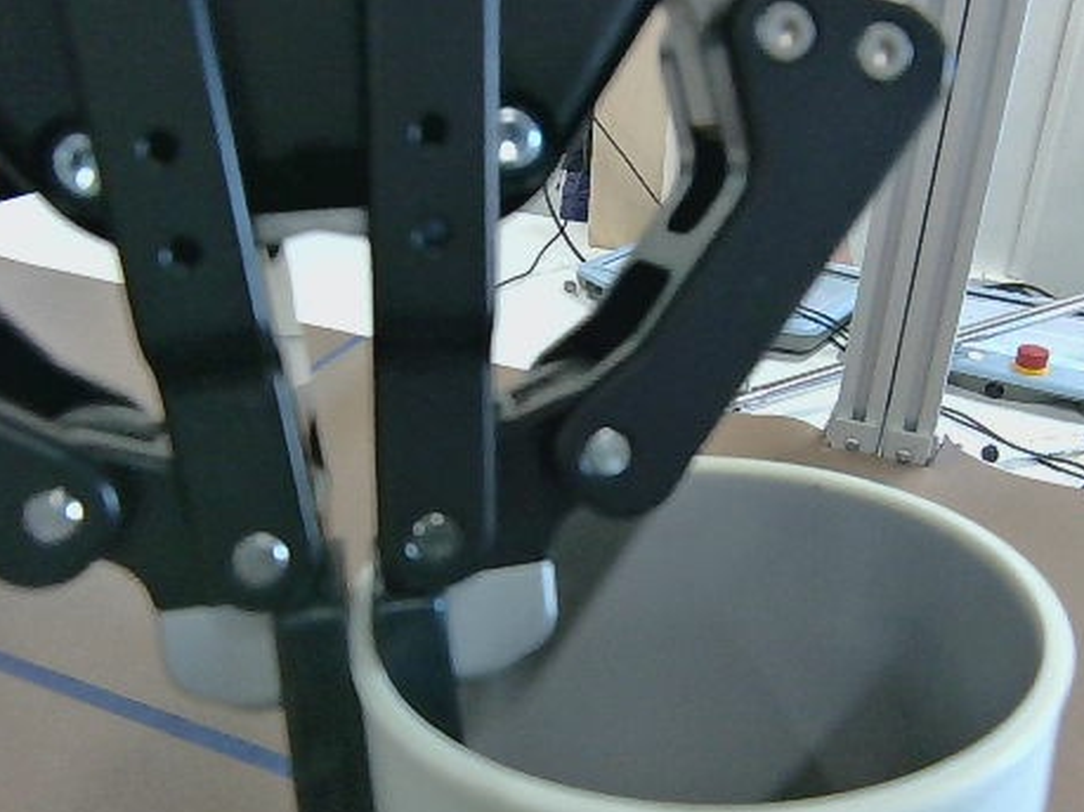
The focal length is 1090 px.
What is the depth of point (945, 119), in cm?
60.2
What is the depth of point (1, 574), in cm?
11.1
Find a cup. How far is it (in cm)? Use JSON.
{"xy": [766, 765], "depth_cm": 17.0}
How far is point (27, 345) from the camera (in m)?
0.12
